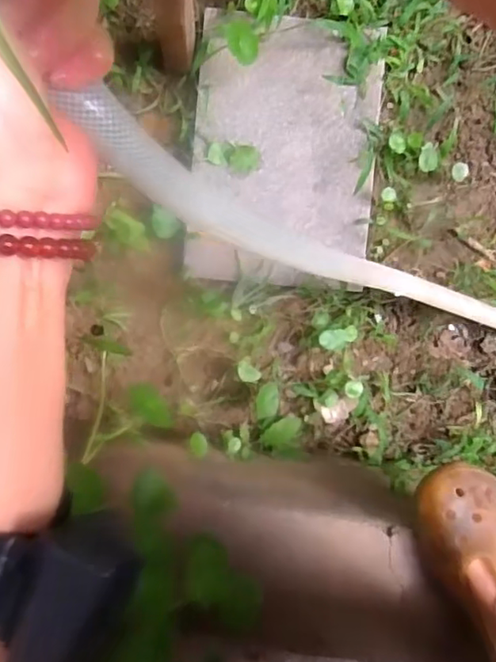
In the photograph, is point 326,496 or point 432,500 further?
point 326,496

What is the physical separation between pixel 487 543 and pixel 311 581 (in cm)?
16.0

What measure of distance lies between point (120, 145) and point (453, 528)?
413 mm

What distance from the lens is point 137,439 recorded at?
26.40 inches

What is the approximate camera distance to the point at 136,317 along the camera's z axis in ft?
2.280

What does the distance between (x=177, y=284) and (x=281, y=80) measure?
0.256m

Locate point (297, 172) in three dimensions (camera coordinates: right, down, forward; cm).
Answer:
(5.6, -18.1, 66.9)

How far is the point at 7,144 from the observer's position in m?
0.190

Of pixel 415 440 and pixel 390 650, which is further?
pixel 415 440

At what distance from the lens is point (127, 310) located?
69.3cm

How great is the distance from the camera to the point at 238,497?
1.841 feet

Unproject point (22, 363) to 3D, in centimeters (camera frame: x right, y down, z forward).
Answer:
(-8.3, 1.2, 21.5)

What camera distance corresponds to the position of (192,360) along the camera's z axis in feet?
2.294

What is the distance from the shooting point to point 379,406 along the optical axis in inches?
27.60

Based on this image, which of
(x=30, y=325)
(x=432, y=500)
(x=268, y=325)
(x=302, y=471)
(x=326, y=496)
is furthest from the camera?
(x=268, y=325)

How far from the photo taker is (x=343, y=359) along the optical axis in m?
0.688

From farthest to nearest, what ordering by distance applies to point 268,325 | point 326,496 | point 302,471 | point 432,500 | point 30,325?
1. point 268,325
2. point 302,471
3. point 326,496
4. point 432,500
5. point 30,325

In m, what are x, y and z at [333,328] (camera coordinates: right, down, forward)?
(0.097, -0.004, 0.681)

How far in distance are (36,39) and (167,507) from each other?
10.90 inches

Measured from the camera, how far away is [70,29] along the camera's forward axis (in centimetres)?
21.3

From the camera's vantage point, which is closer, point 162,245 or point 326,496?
point 326,496

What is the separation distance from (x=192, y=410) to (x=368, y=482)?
212 mm

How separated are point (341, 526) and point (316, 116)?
0.436m
